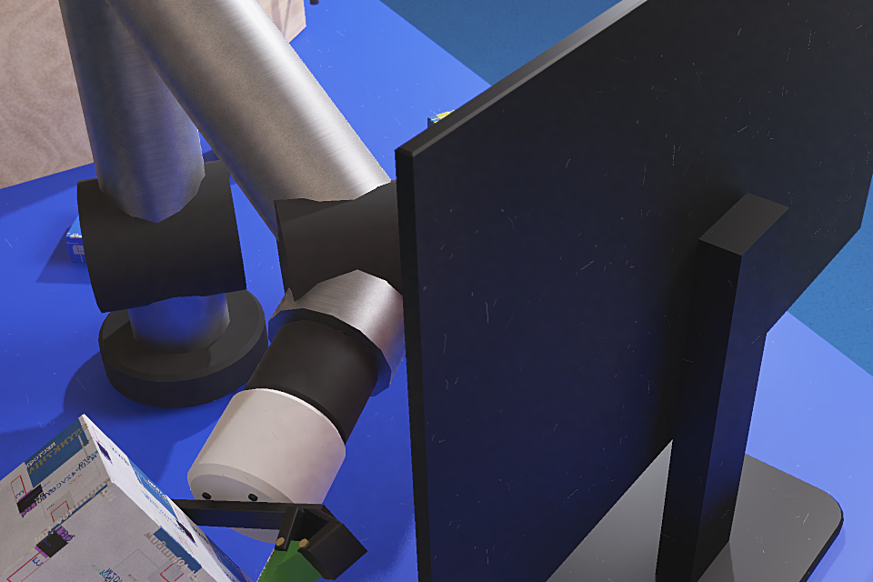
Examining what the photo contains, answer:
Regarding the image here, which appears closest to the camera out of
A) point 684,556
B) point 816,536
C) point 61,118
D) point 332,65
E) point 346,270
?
point 346,270

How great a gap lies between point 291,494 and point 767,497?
38.8 cm

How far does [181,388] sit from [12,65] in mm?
417

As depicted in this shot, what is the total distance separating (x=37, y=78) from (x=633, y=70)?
82.2cm

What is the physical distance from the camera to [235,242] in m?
0.891

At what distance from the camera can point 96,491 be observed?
0.513 metres

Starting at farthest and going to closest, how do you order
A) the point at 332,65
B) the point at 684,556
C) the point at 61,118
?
the point at 332,65, the point at 61,118, the point at 684,556

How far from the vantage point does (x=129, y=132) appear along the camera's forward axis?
843 mm

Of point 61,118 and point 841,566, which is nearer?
point 841,566

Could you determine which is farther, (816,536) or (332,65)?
(332,65)

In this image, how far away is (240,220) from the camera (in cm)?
115.9

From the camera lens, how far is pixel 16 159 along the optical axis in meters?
1.207

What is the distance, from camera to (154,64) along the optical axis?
0.759 meters

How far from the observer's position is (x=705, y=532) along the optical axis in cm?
76.4

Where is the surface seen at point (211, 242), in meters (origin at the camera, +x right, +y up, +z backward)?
(-0.164, 0.036, -0.887)

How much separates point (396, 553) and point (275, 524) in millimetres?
230

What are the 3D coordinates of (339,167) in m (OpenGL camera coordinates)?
(-0.057, 0.072, -0.713)

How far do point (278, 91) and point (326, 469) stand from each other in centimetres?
23.2

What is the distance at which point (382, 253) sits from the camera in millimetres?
688

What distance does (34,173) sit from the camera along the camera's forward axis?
1.224m

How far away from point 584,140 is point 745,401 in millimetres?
293

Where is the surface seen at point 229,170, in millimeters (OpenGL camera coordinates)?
(-127, 74, -746)

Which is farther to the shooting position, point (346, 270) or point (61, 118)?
point (61, 118)
